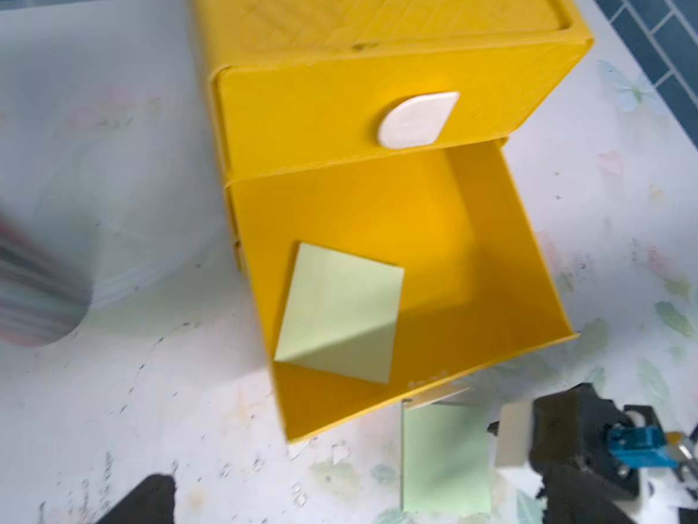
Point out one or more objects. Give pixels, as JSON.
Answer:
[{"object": "bright yellow plastic pulled-out drawer", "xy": [539, 266]}]

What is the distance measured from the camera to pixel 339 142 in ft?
0.660

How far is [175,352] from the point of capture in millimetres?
319

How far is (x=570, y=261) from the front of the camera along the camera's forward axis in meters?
0.427

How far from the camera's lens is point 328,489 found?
0.309 m

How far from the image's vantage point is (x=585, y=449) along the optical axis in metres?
0.203

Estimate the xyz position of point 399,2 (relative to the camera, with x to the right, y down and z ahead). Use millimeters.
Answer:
(23, -110, 175)

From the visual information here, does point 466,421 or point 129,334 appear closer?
point 129,334

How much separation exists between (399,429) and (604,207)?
351 mm

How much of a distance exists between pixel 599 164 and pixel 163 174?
0.502 m

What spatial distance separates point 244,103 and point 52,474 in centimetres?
28.1

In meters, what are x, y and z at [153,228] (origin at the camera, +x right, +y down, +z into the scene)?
(-0.170, -0.027, 0.347)

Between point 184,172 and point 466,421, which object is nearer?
point 466,421

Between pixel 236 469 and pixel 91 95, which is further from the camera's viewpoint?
pixel 91 95

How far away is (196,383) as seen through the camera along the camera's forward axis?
0.314 meters

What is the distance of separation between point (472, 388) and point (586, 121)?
374 mm

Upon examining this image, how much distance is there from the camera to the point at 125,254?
336 millimetres

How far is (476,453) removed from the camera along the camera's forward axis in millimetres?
339
